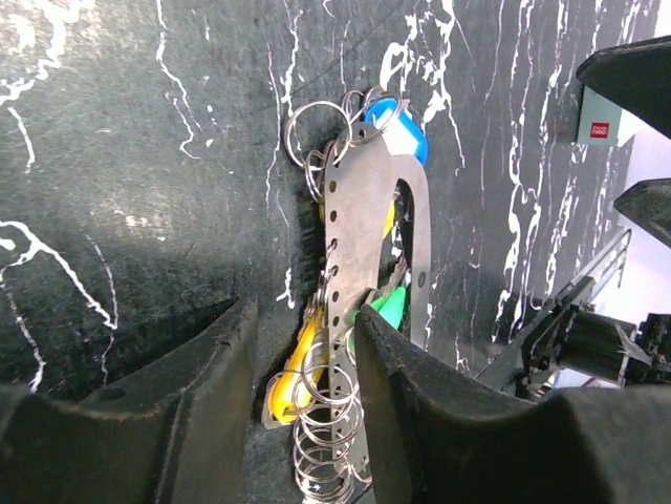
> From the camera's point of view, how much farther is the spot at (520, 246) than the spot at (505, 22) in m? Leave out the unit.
0.09
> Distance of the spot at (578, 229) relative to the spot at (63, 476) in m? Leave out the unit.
0.51
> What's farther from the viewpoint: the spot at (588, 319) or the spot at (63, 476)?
spot at (588, 319)
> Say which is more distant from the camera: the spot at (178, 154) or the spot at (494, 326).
spot at (494, 326)
